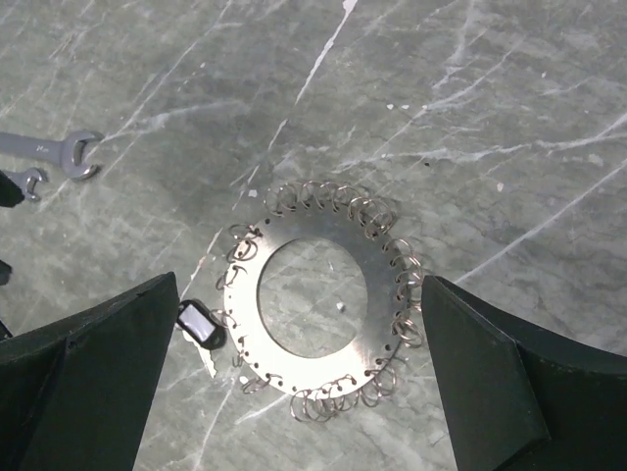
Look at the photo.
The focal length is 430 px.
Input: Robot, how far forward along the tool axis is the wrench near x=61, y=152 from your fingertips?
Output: 0.240 m
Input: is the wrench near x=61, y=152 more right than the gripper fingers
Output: No
